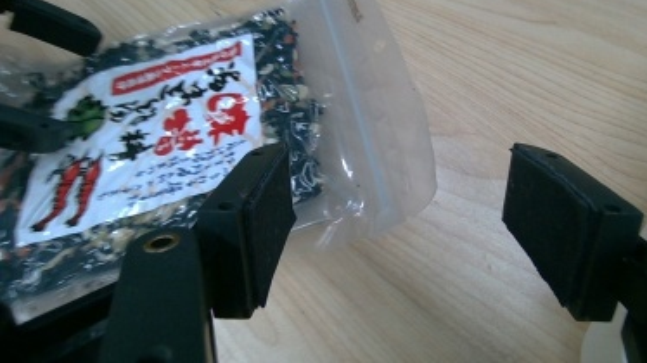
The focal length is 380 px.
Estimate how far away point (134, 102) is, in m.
0.199
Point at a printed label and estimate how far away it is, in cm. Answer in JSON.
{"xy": [163, 113], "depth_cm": 19.2}
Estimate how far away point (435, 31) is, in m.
0.228
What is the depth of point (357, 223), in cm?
17.2
